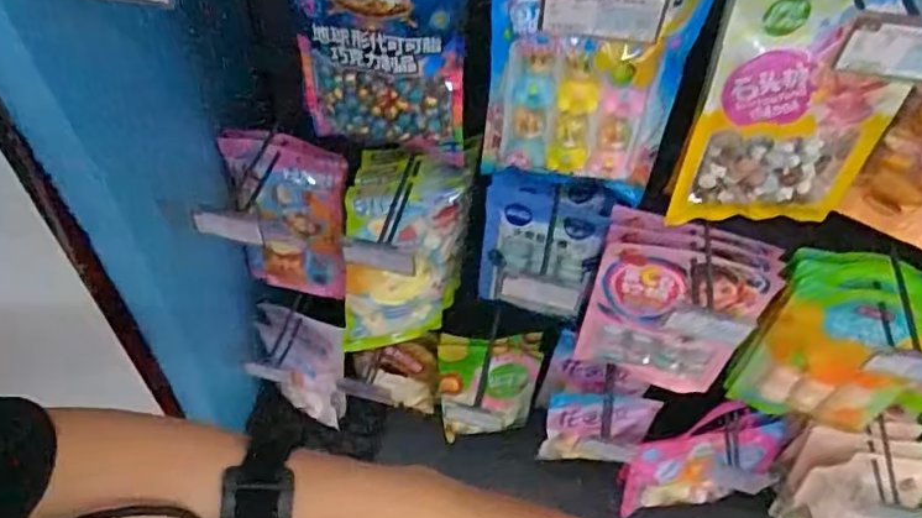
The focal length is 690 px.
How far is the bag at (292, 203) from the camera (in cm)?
89.4
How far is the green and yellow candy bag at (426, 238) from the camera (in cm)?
87.9
